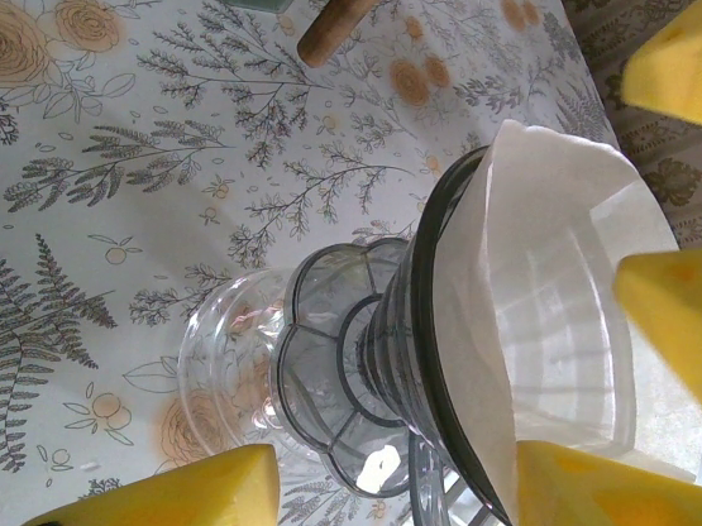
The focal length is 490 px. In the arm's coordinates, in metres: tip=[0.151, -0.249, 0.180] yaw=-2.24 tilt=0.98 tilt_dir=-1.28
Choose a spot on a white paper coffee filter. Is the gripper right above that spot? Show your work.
White paper coffee filter: pixel (543, 359)
Spot straight below the gripper: (150, 451)
Offset right in the image ≈ 0.083 m
Offset up in the image ≈ 0.029 m
Image right, in the arm's axes = (cos(yaw), sin(yaw)) = (cos(-2.24), sin(-2.24)) = (-0.620, -0.784)
Image up, in the arm's axes = (-sin(yaw), cos(yaw)) = (0.784, -0.620)
Move = offset right · image right + offset up · image up = 0.083 · (-0.620, -0.784) + 0.029 · (0.784, -0.620) = (-0.029, -0.083) m
New position = tip + move = (0.151, -0.249) + (-0.029, -0.083) = (0.122, -0.332) m
Length of the move = √((-0.029)² + (-0.083)²) = 0.088 m
Lined up (within 0.02 m)? 0.088 ≥ 0.02, so no
